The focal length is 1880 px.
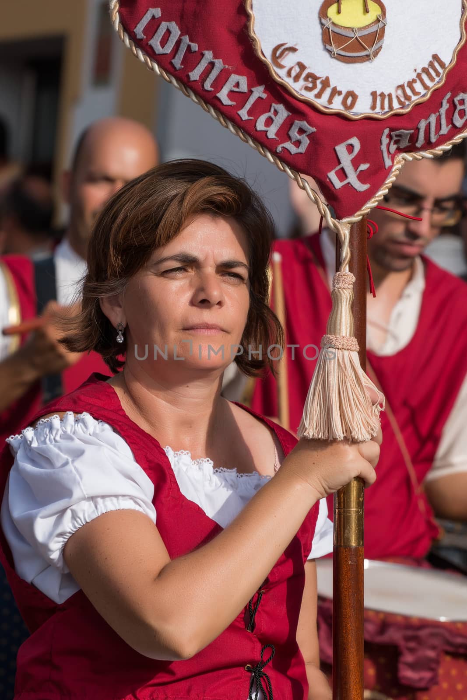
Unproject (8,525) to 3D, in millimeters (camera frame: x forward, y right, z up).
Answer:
(2875, -343, -268)

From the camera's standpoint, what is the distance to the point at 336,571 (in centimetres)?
293

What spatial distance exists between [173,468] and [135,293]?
0.29 m

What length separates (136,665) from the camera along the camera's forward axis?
2.71m

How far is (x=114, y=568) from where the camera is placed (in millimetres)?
2508

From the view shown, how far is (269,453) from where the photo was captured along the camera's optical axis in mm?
3338

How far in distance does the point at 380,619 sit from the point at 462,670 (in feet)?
0.67

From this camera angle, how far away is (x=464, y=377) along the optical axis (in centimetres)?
555

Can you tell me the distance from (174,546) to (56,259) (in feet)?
11.3

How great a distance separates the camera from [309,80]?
115 inches

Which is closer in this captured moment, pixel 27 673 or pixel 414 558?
pixel 27 673

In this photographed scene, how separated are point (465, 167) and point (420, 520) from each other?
1.18 meters

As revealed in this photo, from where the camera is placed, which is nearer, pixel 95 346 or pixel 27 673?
pixel 27 673

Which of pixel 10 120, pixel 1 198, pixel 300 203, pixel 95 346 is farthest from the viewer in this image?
pixel 10 120

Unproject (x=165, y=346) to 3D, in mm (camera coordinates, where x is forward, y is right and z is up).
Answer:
(2959, -107, 6)

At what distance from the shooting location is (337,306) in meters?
2.86

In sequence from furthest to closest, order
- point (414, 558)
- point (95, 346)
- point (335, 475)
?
point (414, 558) > point (95, 346) > point (335, 475)

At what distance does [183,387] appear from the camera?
122 inches

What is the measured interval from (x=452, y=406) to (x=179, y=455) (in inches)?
102

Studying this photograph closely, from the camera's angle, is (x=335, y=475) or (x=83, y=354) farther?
(x=83, y=354)

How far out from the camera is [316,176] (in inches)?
117

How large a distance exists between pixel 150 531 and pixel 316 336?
8.93ft

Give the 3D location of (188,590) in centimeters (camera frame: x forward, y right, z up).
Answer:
(245, -6, -31)
